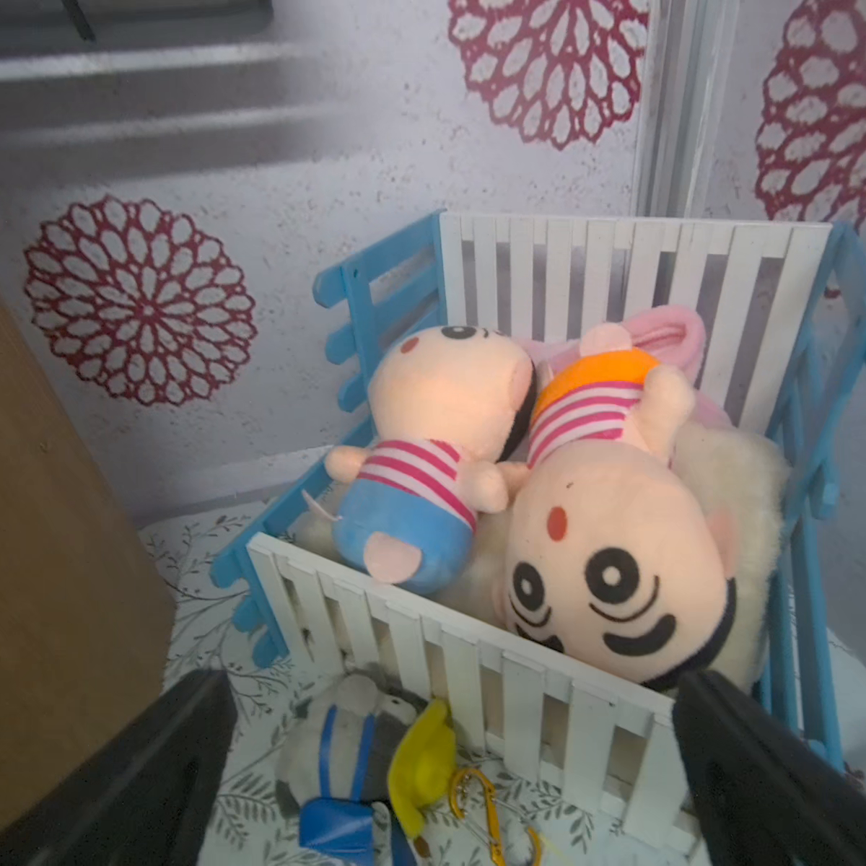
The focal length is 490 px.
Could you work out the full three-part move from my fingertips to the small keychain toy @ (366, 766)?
4.2 centimeters to the left / 15.1 centimeters down / 7.7 centimeters forward
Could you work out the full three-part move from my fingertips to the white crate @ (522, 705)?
3.2 centimeters to the right / 12.5 centimeters down / 8.9 centimeters forward
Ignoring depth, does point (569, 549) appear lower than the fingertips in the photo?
no
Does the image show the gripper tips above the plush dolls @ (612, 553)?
no
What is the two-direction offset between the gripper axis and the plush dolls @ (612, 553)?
6.6 centimeters to the right / 4.8 centimeters down
